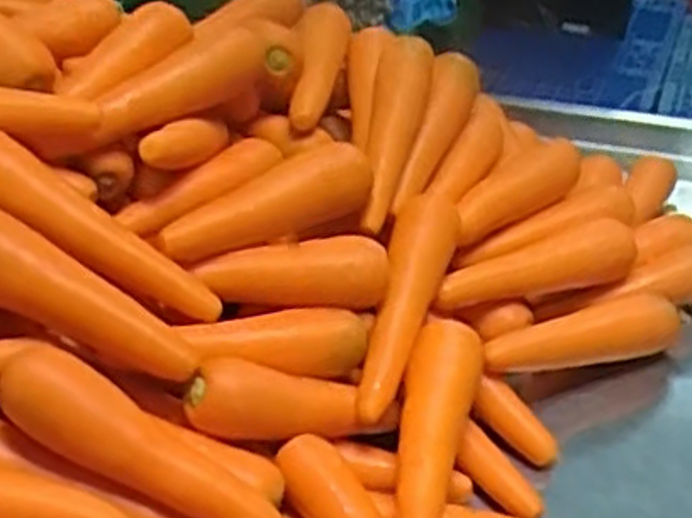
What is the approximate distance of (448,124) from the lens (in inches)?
36.64

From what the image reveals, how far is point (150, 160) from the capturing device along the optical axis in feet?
2.476

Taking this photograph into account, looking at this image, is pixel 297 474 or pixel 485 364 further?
pixel 485 364

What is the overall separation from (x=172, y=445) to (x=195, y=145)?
29.1cm

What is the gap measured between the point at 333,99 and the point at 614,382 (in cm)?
38.1

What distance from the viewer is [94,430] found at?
59.9 centimetres

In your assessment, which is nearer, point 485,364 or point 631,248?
point 485,364

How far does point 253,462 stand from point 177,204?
20.7cm

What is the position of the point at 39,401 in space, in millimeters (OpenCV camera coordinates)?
(-176, 82, 594)

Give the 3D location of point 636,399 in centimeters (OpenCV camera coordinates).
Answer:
(23.9, 11.6, 84.2)

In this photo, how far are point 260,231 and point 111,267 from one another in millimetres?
112

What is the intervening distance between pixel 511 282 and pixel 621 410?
0.137 meters

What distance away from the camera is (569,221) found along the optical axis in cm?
91.7

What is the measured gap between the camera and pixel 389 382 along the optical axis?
72.6 centimetres

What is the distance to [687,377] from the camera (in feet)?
2.800

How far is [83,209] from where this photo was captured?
72.5 cm

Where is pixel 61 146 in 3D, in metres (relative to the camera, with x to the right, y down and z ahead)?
(-0.211, -0.083, 0.768)

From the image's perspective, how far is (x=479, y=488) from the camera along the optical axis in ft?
2.350

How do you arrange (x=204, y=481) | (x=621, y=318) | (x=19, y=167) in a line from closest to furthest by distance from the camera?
1. (x=204, y=481)
2. (x=19, y=167)
3. (x=621, y=318)

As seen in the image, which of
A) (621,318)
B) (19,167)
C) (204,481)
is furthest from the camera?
(621,318)

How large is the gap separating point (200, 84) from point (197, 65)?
0.016 meters

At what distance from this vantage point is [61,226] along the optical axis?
71.2 centimetres

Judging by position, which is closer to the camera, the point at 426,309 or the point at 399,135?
the point at 426,309
